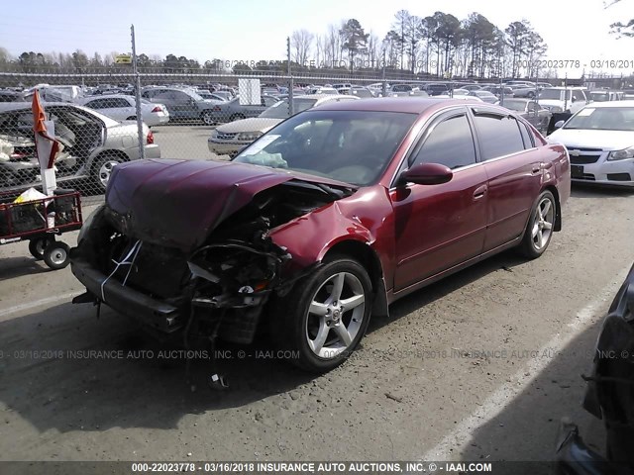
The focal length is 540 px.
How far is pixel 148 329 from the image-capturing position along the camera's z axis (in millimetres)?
3254

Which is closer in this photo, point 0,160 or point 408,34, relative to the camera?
point 0,160

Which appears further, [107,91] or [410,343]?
[107,91]

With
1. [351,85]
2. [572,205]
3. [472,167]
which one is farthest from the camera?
[351,85]

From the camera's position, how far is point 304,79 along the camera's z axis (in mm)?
10375

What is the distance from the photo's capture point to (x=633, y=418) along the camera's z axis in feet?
6.29

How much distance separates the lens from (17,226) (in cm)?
515

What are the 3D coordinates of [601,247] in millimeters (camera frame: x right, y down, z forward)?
(3382, 124, 6379)

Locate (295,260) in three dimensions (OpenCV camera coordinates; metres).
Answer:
(-0.13, 0.14, 3.17)

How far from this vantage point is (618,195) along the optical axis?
967 centimetres

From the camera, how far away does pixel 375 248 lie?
3660mm

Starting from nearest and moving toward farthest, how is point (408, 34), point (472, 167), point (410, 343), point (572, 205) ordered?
1. point (410, 343)
2. point (472, 167)
3. point (572, 205)
4. point (408, 34)

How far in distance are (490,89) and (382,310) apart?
36.5 meters

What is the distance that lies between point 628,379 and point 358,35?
73.9m

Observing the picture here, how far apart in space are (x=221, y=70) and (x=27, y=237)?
11.4 m

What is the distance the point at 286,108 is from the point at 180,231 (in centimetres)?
1015

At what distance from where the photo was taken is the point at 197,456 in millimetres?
2730

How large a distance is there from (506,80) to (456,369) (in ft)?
170

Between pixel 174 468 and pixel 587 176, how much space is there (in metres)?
9.36

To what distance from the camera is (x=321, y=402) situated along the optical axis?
126 inches

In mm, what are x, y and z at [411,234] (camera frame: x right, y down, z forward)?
(697, -26, 3955)

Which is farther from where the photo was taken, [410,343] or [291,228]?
[410,343]

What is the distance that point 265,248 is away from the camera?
3.12 metres
